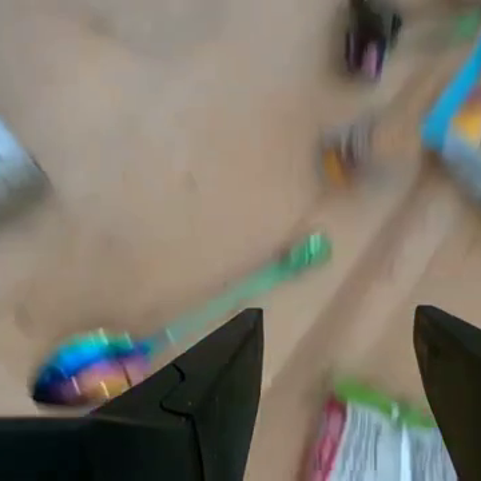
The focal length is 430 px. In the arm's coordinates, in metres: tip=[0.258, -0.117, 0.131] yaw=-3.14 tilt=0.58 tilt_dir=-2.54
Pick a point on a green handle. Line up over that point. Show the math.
Green handle: pixel (175, 332)
Spot straight below the gripper: (191, 272)
Offset right in the image ≈ -0.009 m
Offset up in the image ≈ -0.031 m
Image right, in the arm's axes = (cos(yaw), sin(yaw)) = (cos(-3.14), sin(-3.14)) = (-1.000, -0.002)
Image up, in the arm's axes = (-sin(yaw), cos(yaw)) = (0.002, -1.000)
Move = offset right · image right + offset up · image up = -0.009 · (-1.000, -0.002) + (-0.031) · (0.002, -1.000) = (0.009, 0.031) m
Target = tip + move = (0.258, -0.117) + (0.009, 0.031) = (0.267, -0.086) m
Distance to move = √(0.009² + 0.031²) = 0.032 m
Already lined up (within 0.02 m)? 0.032 ≥ 0.02, so no
